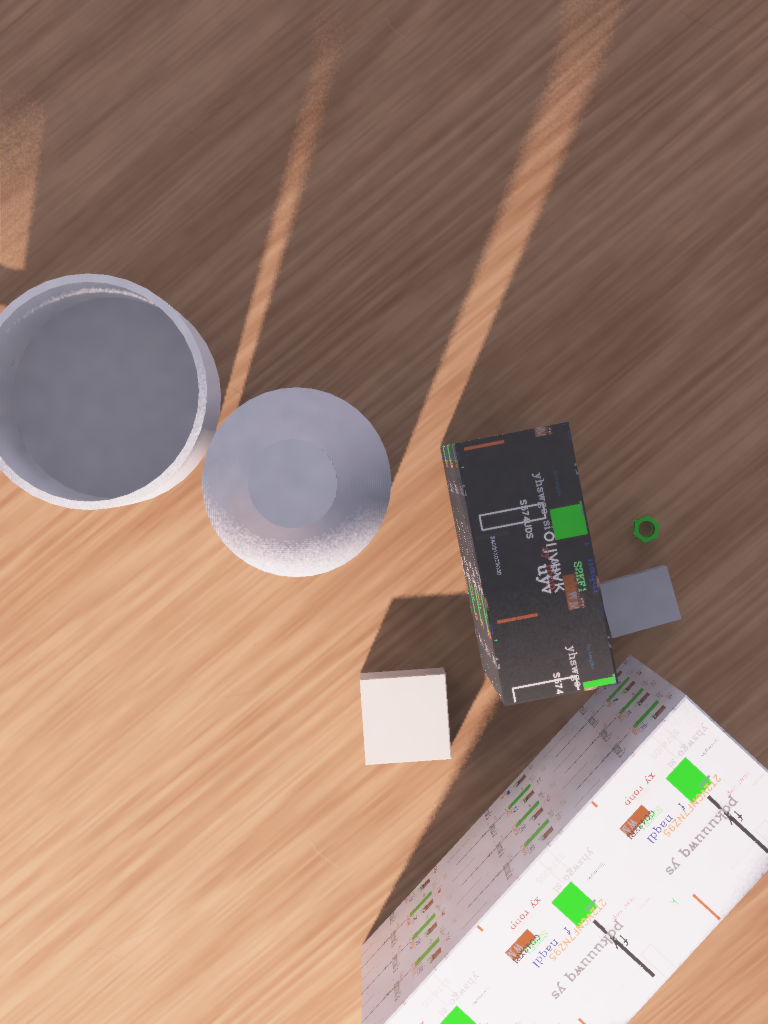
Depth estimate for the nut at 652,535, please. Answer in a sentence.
The range from the camera to the nut at 652,535 is 119.9 centimetres.
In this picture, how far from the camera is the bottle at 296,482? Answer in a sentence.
The bottle at 296,482 appears at a camera distance of 100.3 centimetres.
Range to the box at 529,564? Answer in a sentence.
In camera coordinates, the box at 529,564 has a depth of 101.2 centimetres.
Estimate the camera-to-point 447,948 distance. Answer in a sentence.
Measured from the camera, point 447,948 is 100.7 centimetres away.
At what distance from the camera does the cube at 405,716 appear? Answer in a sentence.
In this image, the depth of the cube at 405,716 is roughly 117.1 centimetres.
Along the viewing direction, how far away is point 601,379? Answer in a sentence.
Point 601,379 is at a depth of 120.3 centimetres.
